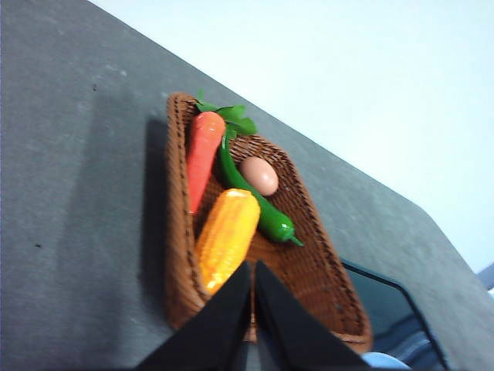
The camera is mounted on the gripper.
how much left or right till im lined up with the green pepper seen at (x=273, y=222)
Right: 0.022 m
In the wrist-mounted camera's picture, how far above or below the tool's aim does the brown wicker basket seen at (x=324, y=287) appear?
Down: 0.148 m
Which is closer to the manipulator's fingertips, the orange-yellow corn seen at (x=225, y=239) or the red-orange carrot seen at (x=199, y=158)?
The orange-yellow corn
Approach-axis distance from fingertips to the green pepper seen at (x=273, y=222), please.
0.246 m
Lateral offset, tool tip to the brown wicker basket seen at (x=324, y=287)?
Right: 0.071 m
The brown egg seen at (x=258, y=175) within 0.2 m of the fingers' ends? True or false?
False
